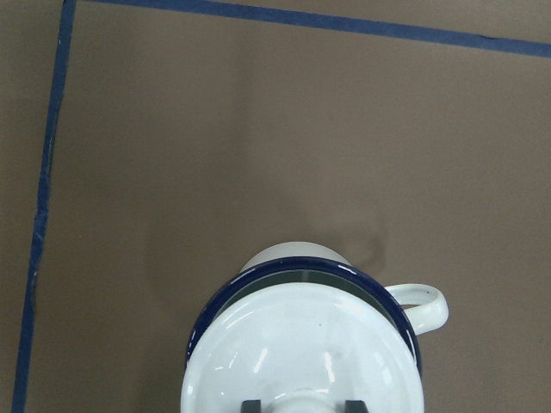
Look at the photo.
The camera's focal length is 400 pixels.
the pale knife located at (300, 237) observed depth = not found
lid pixel = (293, 353)
